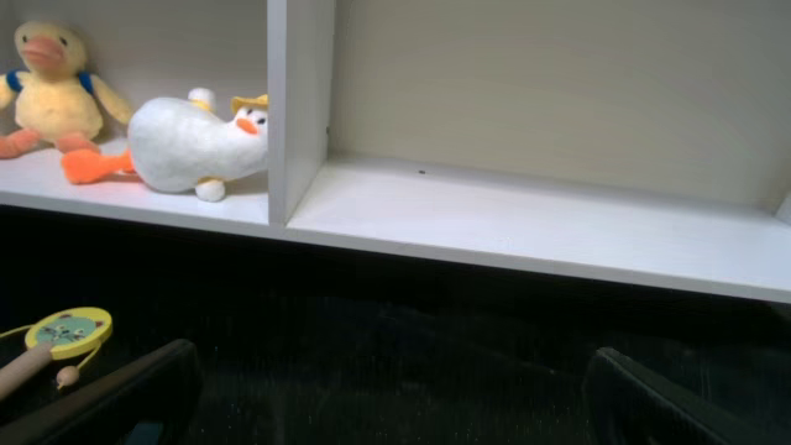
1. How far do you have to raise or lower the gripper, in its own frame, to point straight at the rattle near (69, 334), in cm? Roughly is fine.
Down 14 cm
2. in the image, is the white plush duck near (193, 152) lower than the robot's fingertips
No
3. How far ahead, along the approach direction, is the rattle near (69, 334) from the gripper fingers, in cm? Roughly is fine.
15 cm
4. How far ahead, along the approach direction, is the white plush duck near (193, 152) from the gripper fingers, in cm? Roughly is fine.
23 cm
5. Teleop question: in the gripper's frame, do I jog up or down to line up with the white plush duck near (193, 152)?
Down
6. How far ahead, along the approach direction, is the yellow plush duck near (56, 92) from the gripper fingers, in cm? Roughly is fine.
31 cm
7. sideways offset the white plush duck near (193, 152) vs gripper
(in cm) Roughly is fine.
Left 16 cm
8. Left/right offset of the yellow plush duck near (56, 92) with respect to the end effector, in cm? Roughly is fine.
Left 32 cm
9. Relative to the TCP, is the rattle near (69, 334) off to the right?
No
